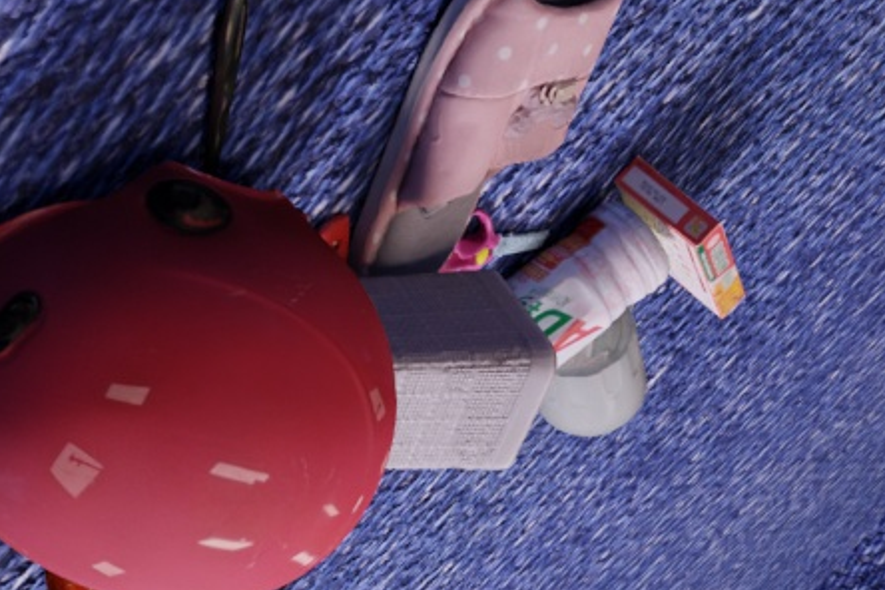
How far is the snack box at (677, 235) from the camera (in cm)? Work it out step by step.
Edges: (637, 157), (734, 309)
Physical size ≈ 12.5 cm
Size in pixels = √((734 − 637)² + (309 − 157)²) = 180 px
Focal length ≈ 1830 px
Distance from the camera = focal length × physical size ÷ size in pixels = 1830 × 12.5 ÷ 180 = 127.1 cm
